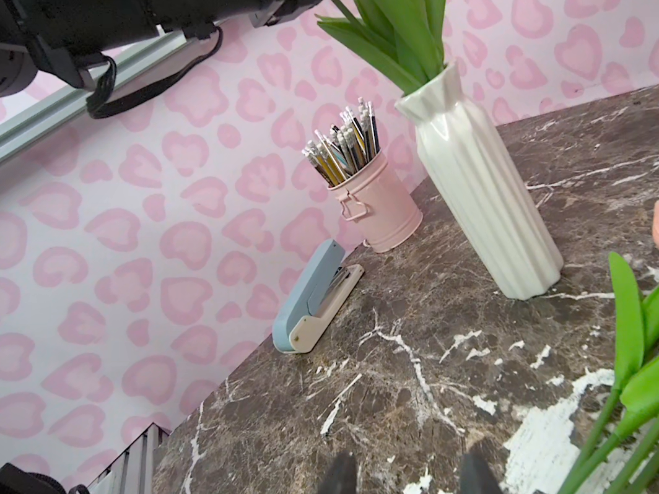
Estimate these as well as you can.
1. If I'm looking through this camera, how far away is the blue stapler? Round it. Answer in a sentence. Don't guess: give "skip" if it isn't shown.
From the look of it, the blue stapler is 54 centimetres from the camera.
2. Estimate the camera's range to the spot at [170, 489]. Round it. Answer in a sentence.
The spot at [170, 489] has a depth from the camera of 50 centimetres.
